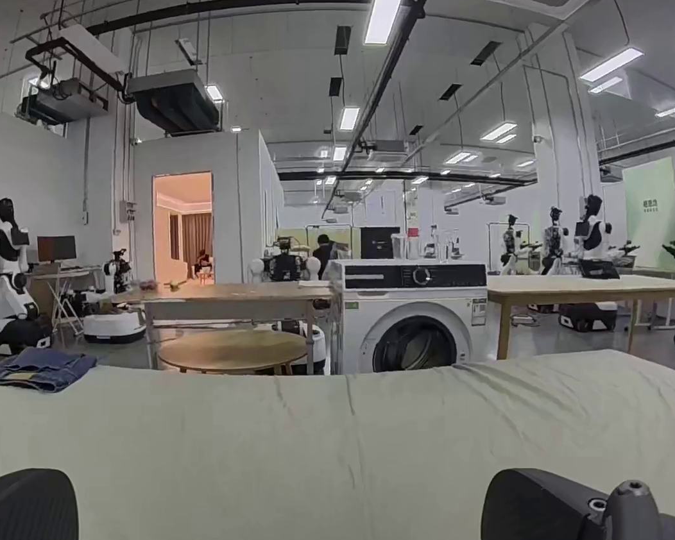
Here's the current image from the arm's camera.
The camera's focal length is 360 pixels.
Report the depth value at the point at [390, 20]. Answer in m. 3.48 m
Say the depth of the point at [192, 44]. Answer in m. 6.02 m
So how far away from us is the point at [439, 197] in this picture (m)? 8.07 m
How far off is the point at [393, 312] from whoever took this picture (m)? 1.35 m
